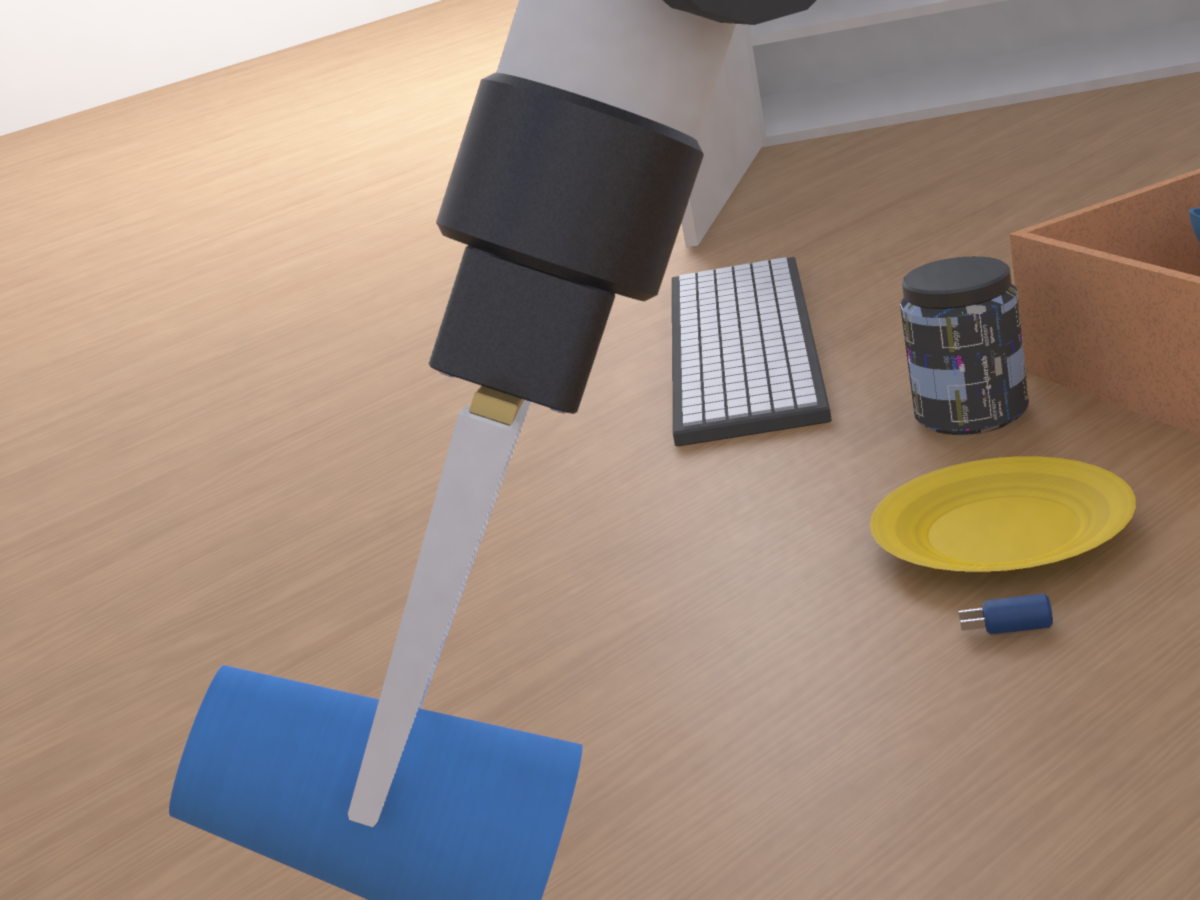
Which object lies further away from the lens, the jar at 964,345 or the cup at 433,816? Answer: the jar
Which object lies further away from the lens, the point at 38,190 or the point at 882,473? Answer: the point at 38,190
Which object lies further away from the lens, the plug at 1009,615 or the point at 1163,417? Answer: the point at 1163,417
Which object lies further away from the lens, the point at 970,76 or the plate at 1002,513? Answer: the point at 970,76
Which object lies further away from the lens, the point at 1022,601 or the point at 460,125? Answer: the point at 460,125
